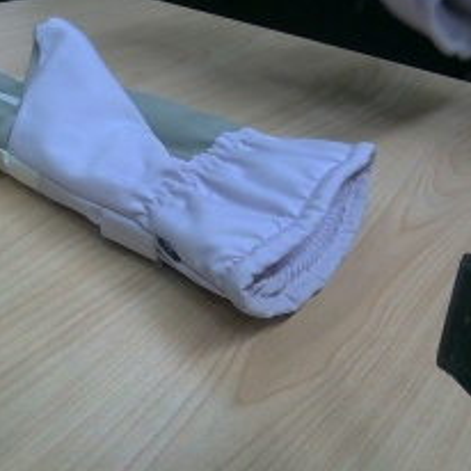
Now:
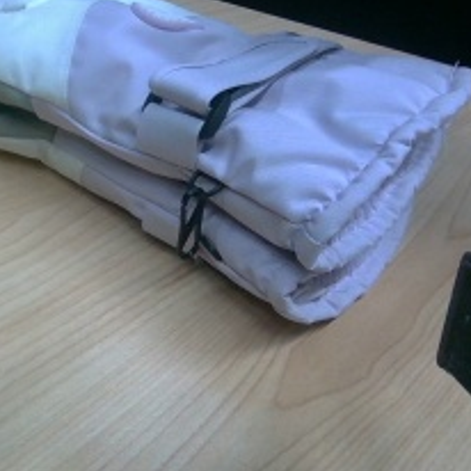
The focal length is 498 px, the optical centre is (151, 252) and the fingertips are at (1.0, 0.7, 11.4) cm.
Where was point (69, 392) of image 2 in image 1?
[43, 391]
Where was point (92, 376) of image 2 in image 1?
[64, 375]
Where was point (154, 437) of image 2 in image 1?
[117, 441]
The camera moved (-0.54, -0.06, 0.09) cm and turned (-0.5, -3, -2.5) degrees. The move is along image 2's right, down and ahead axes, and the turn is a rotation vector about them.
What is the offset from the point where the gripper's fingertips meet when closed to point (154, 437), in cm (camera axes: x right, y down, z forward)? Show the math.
Match in image 1: (117, 441)
Lens distortion: small
Without the rotation = (117, 441) rotated by (0.5, 3, 2.5) degrees = (135, 434)
Shift in x = 135 − 154 = -19 px
Pixels from centre = 135 − 151 = -16 px
Depth = (focal length × move right − pixels from centre × move ahead) ÷ shift = (498 × (-0.54) − (-16) × 0.09) ÷ (-19) = (-268.92 − (-1.44)) ÷ (-19) = -267.48 ÷ (-19) = 14.1 cm
Right of the camera = (x − centre x) × depth ÷ focal length = (154 − 151) × 14.1 ÷ 498 = 0.1 cm
Down from the camera = (y − centre y) × depth ÷ focal length = (437 − 252) × 14.1 ÷ 498 = 5.2 cm
From the fingertips = (right, down, depth) − fingertips = (0.1, 5.2, 14.1) − (1.0, 0.7, 11.4) = (-0.9, 4.5, 2.7) cm
Between the fingers? no
